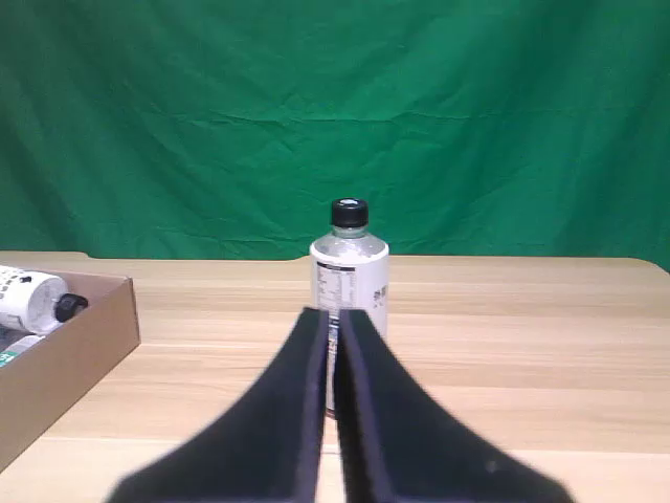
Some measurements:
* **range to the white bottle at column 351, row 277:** 40.2 centimeters
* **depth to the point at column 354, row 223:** 40.8 centimeters
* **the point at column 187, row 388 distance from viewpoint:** 49.8 centimeters
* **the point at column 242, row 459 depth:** 6.2 centimeters
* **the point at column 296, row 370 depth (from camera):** 8.9 centimeters
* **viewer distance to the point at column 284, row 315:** 63.0 centimeters
